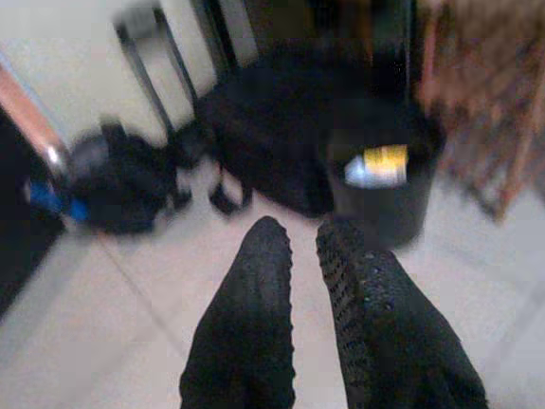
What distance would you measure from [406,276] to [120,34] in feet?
3.670

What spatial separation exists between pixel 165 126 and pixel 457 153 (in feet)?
2.846

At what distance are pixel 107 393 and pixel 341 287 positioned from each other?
34.13 inches

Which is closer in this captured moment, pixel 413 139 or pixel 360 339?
pixel 360 339

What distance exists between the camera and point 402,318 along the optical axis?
6.2cm

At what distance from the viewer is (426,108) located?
790mm

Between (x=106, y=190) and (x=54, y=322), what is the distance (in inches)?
13.47

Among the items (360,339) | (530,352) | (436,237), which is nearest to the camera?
(360,339)

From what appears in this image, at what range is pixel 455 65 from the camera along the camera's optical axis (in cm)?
73.4

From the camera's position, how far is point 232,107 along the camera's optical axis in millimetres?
973

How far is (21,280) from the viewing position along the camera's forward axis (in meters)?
1.004

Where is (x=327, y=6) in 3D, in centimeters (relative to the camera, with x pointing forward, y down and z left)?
(89.8, -46.6, -13.0)

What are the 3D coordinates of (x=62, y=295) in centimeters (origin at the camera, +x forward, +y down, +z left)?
(97.1, 23.0, 53.0)

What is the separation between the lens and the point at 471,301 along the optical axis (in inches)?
29.60

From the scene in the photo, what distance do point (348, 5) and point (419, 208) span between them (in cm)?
48.7

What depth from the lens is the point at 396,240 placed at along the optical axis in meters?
0.809

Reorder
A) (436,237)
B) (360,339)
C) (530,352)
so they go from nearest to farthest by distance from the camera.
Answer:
(360,339)
(530,352)
(436,237)

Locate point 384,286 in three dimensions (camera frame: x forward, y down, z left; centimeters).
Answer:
(6.6, 1.4, -1.9)

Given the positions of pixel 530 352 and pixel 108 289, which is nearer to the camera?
pixel 530 352

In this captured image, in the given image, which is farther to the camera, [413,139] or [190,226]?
[190,226]

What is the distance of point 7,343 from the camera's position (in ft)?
3.010

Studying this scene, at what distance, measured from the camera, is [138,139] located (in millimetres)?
964

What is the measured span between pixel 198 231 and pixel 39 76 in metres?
0.556
